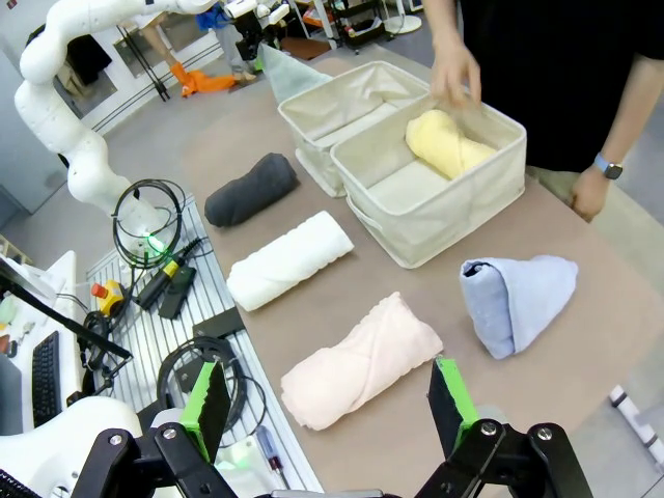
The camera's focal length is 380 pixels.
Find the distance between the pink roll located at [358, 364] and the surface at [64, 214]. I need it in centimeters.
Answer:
395.3
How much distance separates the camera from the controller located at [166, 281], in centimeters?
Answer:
95.7
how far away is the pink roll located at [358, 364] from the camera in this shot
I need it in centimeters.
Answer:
46.9
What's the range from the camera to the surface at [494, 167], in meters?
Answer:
0.528
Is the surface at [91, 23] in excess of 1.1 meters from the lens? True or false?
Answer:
False.
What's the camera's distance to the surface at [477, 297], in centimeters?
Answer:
39.3
